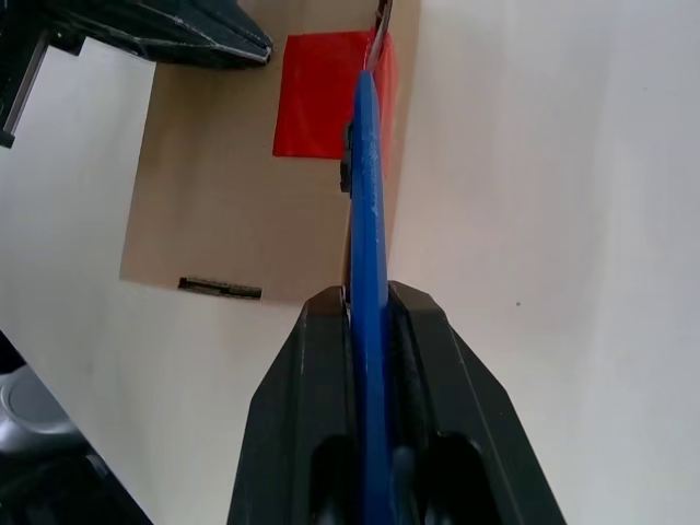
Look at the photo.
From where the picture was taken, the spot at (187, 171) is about 14 cm away.
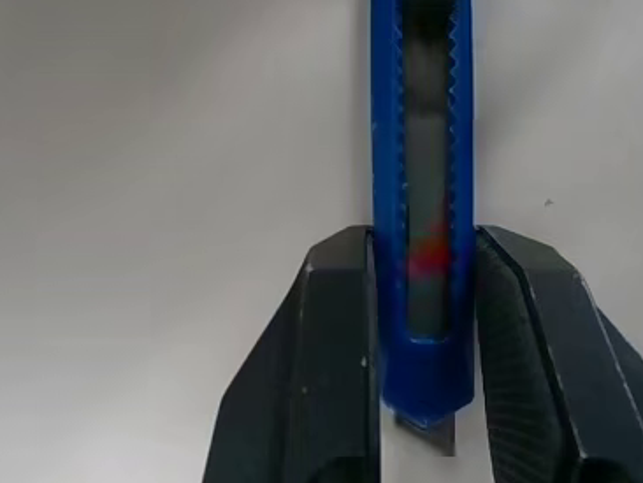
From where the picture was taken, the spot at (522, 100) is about 12 cm away.
